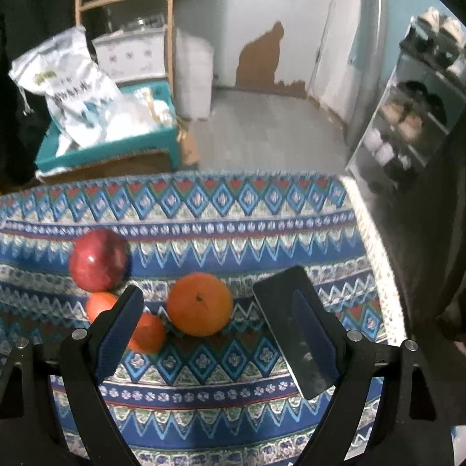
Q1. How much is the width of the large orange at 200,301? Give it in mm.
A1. 64

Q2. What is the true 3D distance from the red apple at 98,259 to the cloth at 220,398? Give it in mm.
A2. 195

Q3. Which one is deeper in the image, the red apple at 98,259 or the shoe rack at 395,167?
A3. shoe rack

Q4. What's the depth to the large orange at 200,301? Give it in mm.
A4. 198

